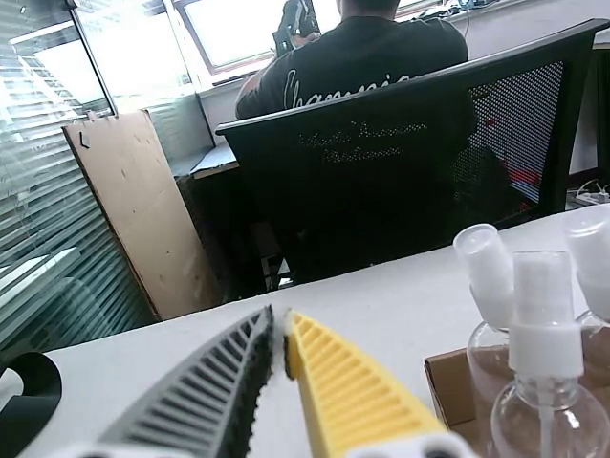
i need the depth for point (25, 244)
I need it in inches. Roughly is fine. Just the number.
35
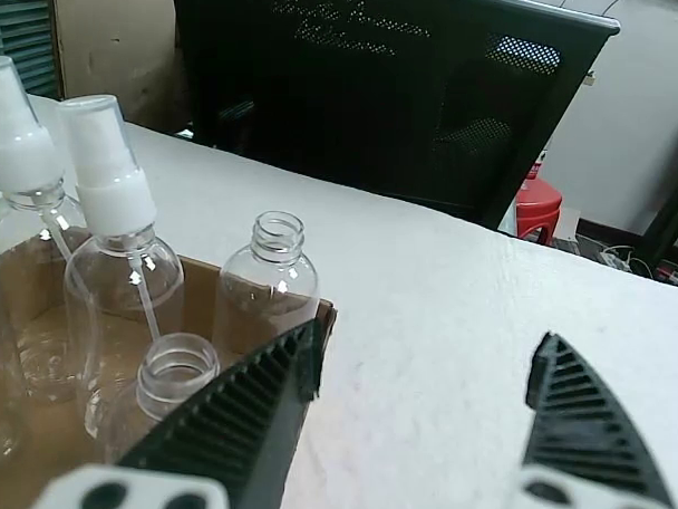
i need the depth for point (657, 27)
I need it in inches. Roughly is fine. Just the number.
66
